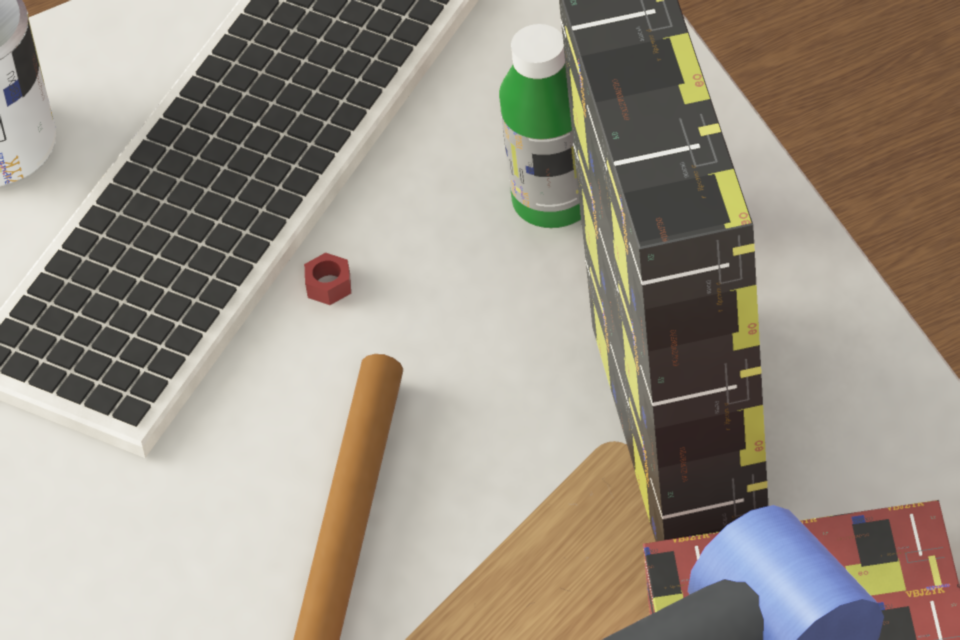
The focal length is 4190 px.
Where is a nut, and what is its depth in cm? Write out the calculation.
Position in the image: (324, 269)
Edges: (325, 252), (329, 304)
Apparent size = √((329 − 325)² + (304 − 252)²) = 52 px
Real size ≈ 3.2 cm
Depth = focal length × real size ÷ apparent size = 4190 × 3.2 ÷ 52 = 257.8 cm
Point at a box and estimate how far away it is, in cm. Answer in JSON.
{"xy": [667, 264], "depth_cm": 208.1}
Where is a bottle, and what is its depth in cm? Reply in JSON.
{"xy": [539, 130], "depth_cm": 239.0}
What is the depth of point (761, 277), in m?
2.418
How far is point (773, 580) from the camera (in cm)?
178.6
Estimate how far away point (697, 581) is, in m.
1.811
